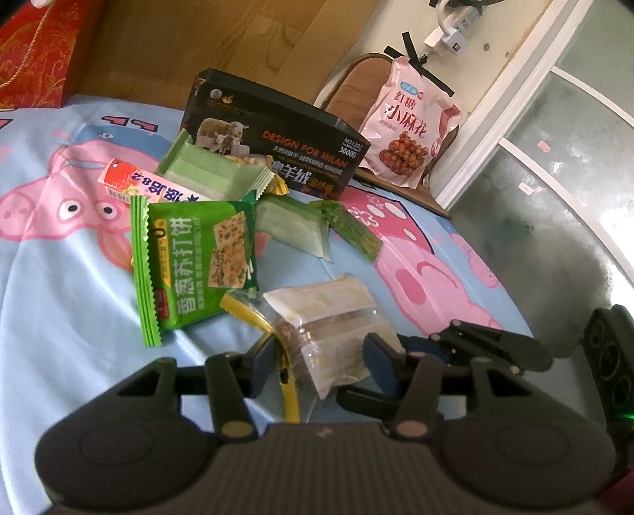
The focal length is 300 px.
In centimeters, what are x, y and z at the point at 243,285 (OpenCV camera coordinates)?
(-4.5, 0.7, 15.9)

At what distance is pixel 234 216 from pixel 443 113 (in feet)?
1.825

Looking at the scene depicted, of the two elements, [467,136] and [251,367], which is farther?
[467,136]

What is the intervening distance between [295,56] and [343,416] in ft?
1.667

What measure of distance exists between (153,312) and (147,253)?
0.091 feet

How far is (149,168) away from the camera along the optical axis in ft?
0.701

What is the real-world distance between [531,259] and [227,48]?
0.719 metres

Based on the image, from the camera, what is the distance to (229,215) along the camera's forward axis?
0.141 metres

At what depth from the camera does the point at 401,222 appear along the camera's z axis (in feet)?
1.394

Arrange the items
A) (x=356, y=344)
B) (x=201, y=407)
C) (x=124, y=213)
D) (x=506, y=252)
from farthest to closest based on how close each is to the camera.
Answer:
1. (x=506, y=252)
2. (x=124, y=213)
3. (x=356, y=344)
4. (x=201, y=407)

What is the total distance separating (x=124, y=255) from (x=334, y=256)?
0.172 meters

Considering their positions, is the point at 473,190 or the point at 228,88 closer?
the point at 228,88

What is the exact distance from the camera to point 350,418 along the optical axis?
0.510ft

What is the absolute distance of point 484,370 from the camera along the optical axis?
79mm

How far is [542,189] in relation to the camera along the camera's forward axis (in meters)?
0.511

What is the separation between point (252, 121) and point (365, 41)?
35.4 centimetres

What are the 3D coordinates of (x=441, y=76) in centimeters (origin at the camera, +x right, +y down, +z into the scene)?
(26.5, -44.3, 52.1)

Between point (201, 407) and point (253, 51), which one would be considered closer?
point (201, 407)

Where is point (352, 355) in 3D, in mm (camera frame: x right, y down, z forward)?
(14, 43, 146)

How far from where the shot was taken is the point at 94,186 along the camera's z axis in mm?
166

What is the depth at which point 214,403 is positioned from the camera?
6.6 cm

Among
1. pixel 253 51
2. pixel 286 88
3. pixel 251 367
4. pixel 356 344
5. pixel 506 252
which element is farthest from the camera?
pixel 506 252

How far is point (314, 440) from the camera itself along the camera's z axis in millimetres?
55
